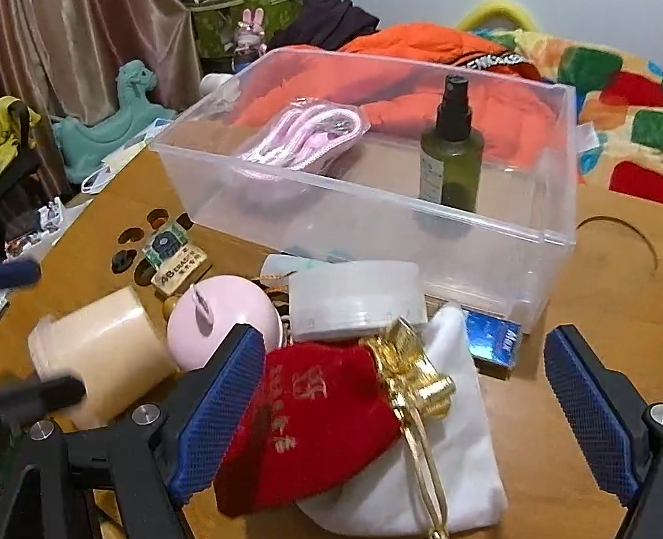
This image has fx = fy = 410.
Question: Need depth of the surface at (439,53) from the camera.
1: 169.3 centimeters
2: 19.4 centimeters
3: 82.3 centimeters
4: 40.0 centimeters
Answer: 4

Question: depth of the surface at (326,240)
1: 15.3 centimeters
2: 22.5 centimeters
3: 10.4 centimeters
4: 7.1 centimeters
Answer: 2

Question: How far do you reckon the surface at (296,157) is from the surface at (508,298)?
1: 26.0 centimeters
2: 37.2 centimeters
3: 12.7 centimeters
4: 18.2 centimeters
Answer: 4

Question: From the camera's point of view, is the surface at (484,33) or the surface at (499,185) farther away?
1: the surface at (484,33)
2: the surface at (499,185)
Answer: 1

